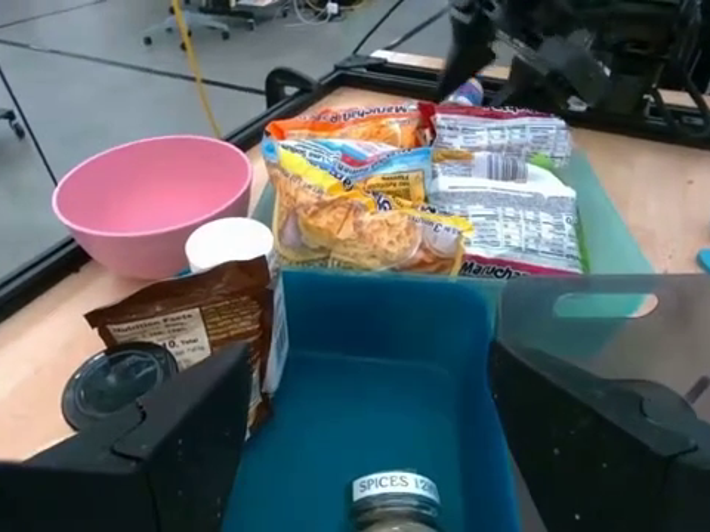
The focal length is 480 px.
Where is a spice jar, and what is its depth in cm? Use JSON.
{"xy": [395, 497], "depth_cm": 20.5}
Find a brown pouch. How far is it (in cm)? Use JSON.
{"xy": [188, 328], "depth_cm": 21.8}
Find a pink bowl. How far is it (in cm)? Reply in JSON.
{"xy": [153, 200], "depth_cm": 43.3}
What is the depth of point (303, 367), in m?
0.317
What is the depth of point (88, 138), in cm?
267.8
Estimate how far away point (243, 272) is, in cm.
21.2
